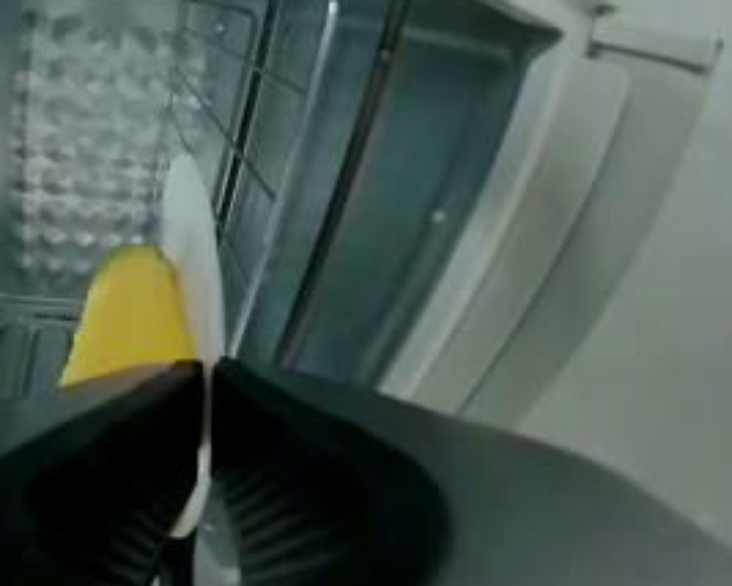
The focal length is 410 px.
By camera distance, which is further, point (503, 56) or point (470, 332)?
point (470, 332)

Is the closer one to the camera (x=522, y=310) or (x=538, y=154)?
(x=538, y=154)

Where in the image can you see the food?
(132, 313)

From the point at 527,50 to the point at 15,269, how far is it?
388 millimetres

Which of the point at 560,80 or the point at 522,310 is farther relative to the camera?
the point at 522,310

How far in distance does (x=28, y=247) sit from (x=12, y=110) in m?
0.125

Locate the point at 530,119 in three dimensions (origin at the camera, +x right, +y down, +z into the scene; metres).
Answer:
(0.047, -0.043, 0.111)

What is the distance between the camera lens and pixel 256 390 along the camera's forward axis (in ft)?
0.325

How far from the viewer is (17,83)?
189 mm

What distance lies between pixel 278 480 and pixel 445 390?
0.243 feet

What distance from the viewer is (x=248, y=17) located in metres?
0.225

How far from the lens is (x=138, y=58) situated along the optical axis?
227 mm

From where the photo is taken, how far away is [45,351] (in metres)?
0.294

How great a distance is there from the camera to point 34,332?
302 millimetres

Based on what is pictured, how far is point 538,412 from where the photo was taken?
5.59 inches

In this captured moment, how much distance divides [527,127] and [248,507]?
12.3 centimetres

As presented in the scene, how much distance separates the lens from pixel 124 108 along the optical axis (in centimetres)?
24.5

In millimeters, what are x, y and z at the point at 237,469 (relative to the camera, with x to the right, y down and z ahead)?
(-30, 48, 108)
